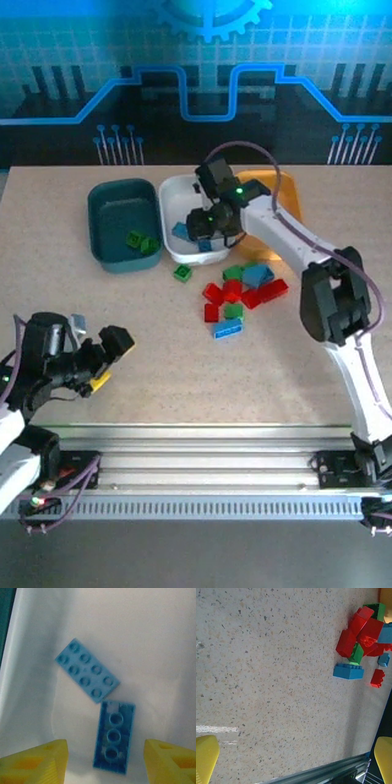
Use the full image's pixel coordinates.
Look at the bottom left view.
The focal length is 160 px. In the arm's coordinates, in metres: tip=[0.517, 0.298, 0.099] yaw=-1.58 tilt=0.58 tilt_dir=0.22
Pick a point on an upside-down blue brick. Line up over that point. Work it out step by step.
Upside-down blue brick: at (114, 736)
Where the gripper would land: (114, 731)
Error right in the picture ≈ 0.001 m
Error up in the picture ≈ -0.005 m
Picture right, in the arm's axes = (cos(yaw), sin(yaw)) = (cos(-1.58), sin(-1.58)) = (-0.009, -1.000)
Picture up, in the arm's axes = (-sin(yaw), cos(yaw)) = (1.000, -0.009)
Move = error right · picture right + error up · picture up = 0.001 · (-0.009, -1.000) + (-0.005) · (1.000, -0.009) = (-0.005, -0.001) m
Target = tip + move = (0.517, 0.298) + (-0.005, -0.001) = (0.512, 0.297) m
Length of the move = √((-0.005)² + (-0.001)²) = 0.005 m
Lined up already (within 0.02 m)? 0.005 < 0.02, so yes
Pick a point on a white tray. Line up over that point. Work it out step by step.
White tray: at (176, 648)
Where the gripper would land: (114, 731)
Error right in the picture ≈ 0.064 m
Error up in the picture ≈ 0.082 m
Picture right, in the arm's axes = (cos(yaw), sin(yaw)) = (cos(-1.58), sin(-1.58)) = (-0.009, -1.000)
Picture up, in the arm's axes = (-sin(yaw), cos(yaw)) = (1.000, -0.009)
Move = error right · picture right + error up · picture up = 0.064 · (-0.009, -1.000) + 0.082 · (1.000, -0.009) = (0.081, -0.065) m
Target = tip + move = (0.517, 0.298) + (0.081, -0.065) = (0.598, 0.233) m
Length of the move = √(0.081² + (-0.065)²) = 0.104 m
Lined up already (within 0.02 m)? 0.104 ≥ 0.02, so no
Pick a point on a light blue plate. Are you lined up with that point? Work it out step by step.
Light blue plate: at (87, 670)
Where the gripper would land: (114, 731)
Error right in the picture ≈ -0.025 m
Error up in the picture ≈ 0.059 m
Picture right, in the arm's axes = (cos(yaw), sin(yaw)) = (cos(-1.58), sin(-1.58)) = (-0.009, -1.000)
Picture up, in the arm's axes = (-sin(yaw), cos(yaw)) = (1.000, -0.009)
Move = error right · picture right + error up · picture up = -0.025 · (-0.009, -1.000) + 0.059 · (1.000, -0.009) = (0.059, 0.024) m
Target = tip + move = (0.517, 0.298) + (0.059, 0.024) = (0.576, 0.322) m
Length of the move = √(0.059² + 0.024²) = 0.064 m
Lined up (within 0.02 m)? 0.064 ≥ 0.02, so no
